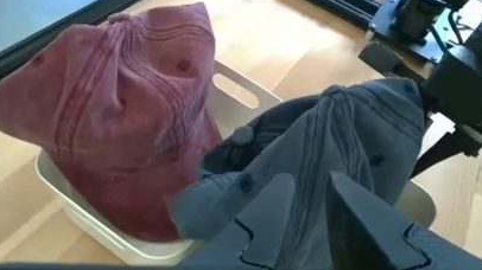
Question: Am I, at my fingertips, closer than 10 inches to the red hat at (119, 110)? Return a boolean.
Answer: True

